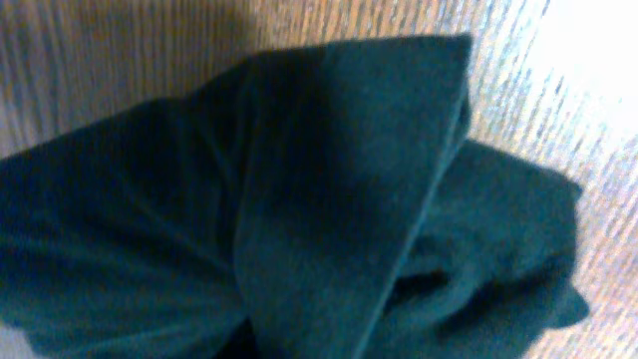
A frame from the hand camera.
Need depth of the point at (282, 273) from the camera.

0.087 meters

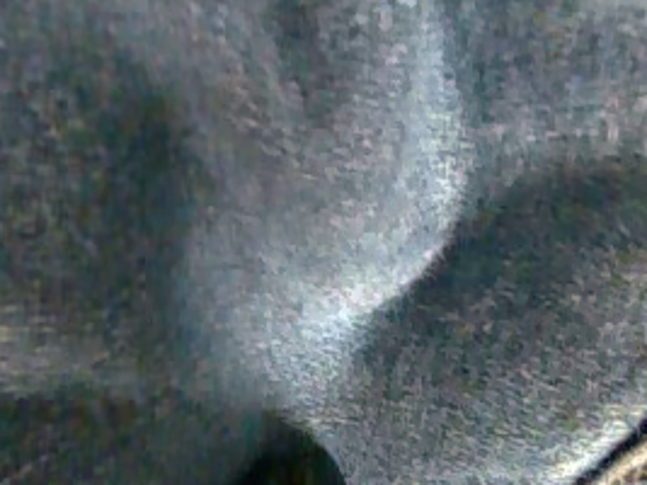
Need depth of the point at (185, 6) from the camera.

0.088 meters

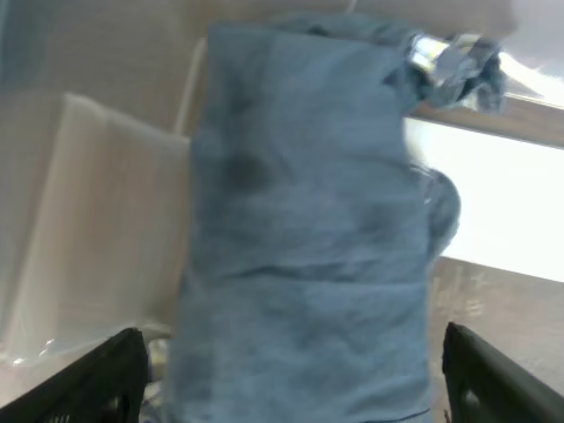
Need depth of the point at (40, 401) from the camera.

0.061 meters

